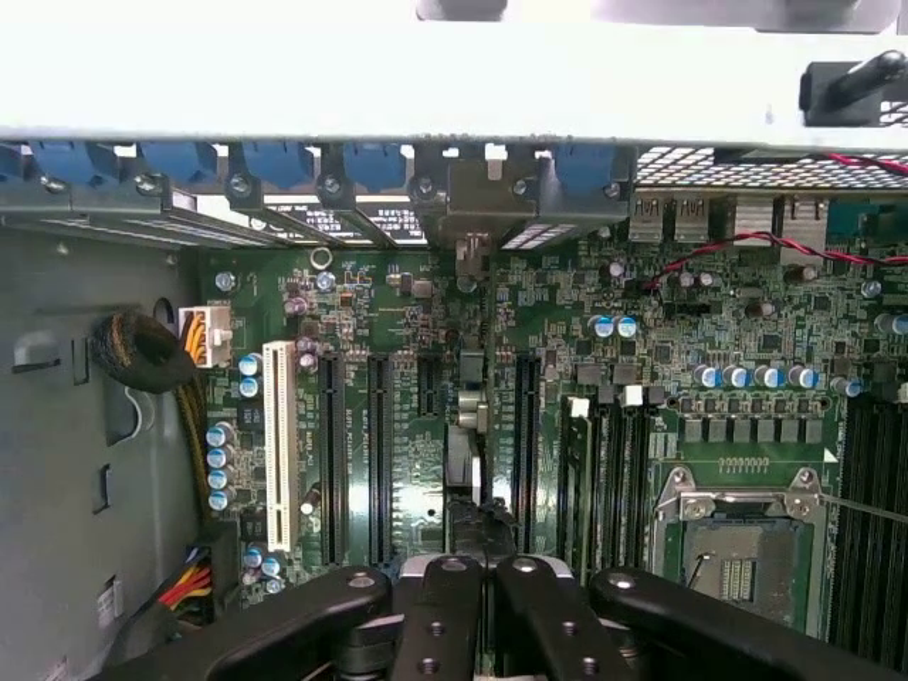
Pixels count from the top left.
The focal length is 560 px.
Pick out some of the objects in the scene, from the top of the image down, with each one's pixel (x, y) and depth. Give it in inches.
- blue plastic clip: [183, 162], 4.4 in
- blue plastic clip: [92, 165], 4.3 in
- blue plastic clip: [284, 165], 4.4 in
- blue plastic clip: [376, 166], 4.4 in
- blue plastic clip: [580, 169], 4.4 in
- silver blue capacitor: [626, 327], 8.9 in
- silver blue capacitor: [603, 327], 9.0 in
- black cable bundle: [138, 352], 6.9 in
- silver blue capacitor: [250, 365], 9.0 in
- white expansion slot: [278, 366], 8.7 in
- black memory slot: [379, 366], 9.2 in
- black memory slot: [528, 366], 9.1 in
- silver blue capacitor: [802, 376], 9.0 in
- silver blue capacitor: [707, 376], 9.1 in
- silver blue capacitor: [768, 376], 9.0 in
- silver blue capacitor: [248, 388], 9.0 in
- silver blue capacitor: [222, 433], 9.0 in
- black memory slot: [332, 436], 9.3 in
- silver blue capacitor: [217, 457], 9.1 in

